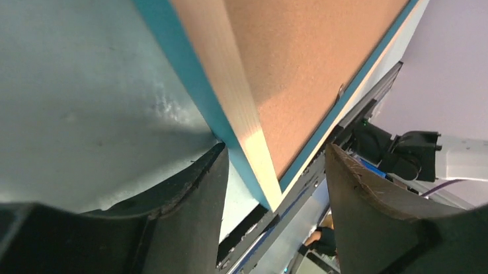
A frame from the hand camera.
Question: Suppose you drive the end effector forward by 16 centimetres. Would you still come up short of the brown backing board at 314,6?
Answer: no

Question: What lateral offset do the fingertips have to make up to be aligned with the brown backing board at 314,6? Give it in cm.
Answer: right 2.0

